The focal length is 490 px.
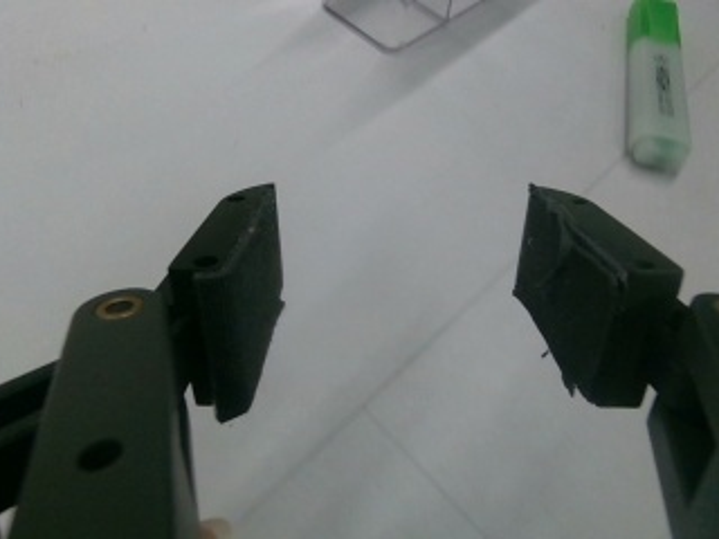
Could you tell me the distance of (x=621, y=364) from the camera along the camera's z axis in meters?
0.082

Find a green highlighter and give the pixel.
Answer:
(659, 86)

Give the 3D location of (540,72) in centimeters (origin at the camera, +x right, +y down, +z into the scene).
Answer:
(9.4, -10.2, 25.0)

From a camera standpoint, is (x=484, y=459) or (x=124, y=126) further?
(x=124, y=126)

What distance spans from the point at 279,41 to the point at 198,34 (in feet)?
0.140

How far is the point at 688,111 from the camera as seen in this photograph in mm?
240

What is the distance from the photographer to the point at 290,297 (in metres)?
0.183

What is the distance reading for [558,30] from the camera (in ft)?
0.882

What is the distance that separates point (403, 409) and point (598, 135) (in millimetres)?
163

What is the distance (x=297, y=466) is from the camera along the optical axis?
154 millimetres

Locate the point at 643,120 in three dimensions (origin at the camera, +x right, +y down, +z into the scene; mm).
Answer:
(129, -68, 217)

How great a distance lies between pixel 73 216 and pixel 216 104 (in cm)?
8.2

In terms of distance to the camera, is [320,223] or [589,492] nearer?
[589,492]

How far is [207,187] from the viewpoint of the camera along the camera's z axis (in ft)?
0.680

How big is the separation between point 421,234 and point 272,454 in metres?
0.101

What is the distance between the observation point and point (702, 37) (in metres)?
0.271

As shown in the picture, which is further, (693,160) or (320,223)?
(693,160)

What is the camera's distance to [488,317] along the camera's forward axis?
7.17 inches
